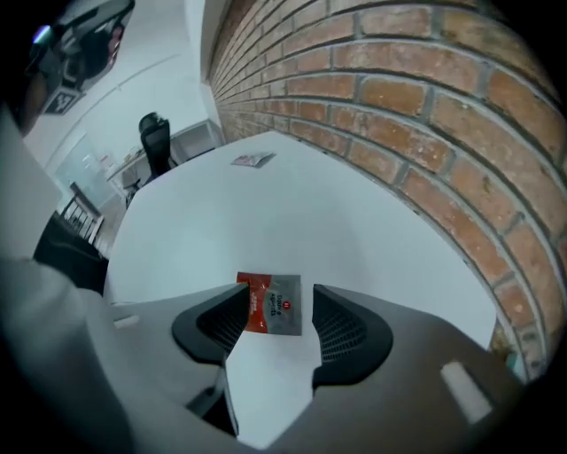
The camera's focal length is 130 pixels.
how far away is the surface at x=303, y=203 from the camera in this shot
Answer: about 8.1 in
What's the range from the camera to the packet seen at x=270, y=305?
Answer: about 4.8 in
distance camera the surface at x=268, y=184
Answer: about 9.6 in
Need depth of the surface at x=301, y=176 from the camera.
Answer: about 9.9 in
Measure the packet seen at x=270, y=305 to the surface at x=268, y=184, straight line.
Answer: about 7.9 in
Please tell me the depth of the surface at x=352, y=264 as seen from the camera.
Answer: about 5.4 in
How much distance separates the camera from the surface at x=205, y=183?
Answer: about 11.0 in
